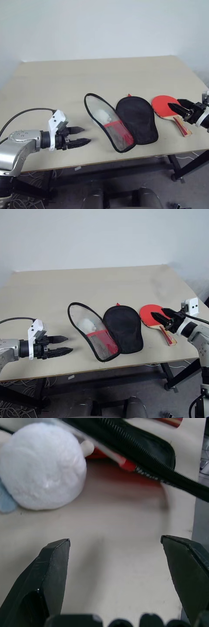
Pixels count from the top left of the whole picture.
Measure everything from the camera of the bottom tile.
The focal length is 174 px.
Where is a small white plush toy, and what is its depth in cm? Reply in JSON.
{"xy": [41, 466], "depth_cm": 13.8}
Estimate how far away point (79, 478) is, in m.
0.17
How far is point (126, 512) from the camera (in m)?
0.20
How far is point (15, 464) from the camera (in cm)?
13.5
